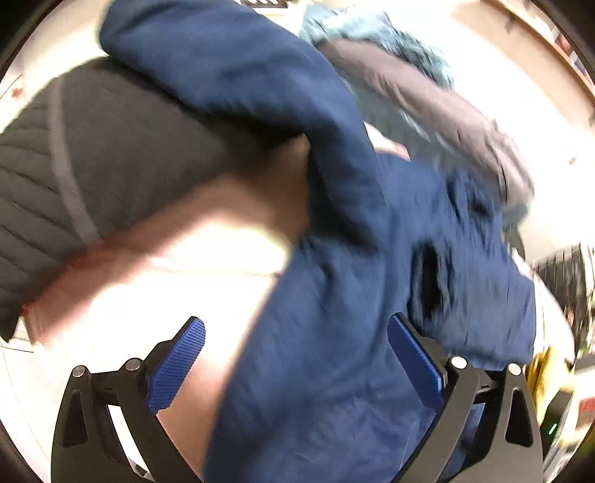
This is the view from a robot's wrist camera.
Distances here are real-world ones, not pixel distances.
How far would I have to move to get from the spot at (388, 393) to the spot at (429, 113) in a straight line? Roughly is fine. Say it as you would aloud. Thirty-five inches.
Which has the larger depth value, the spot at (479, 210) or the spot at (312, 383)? The spot at (479, 210).
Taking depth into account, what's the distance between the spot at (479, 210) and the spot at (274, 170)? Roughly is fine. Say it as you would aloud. Seventeen inches.
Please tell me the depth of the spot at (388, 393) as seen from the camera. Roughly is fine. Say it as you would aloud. Eight inches.
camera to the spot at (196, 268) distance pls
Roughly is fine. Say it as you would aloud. Ten inches.
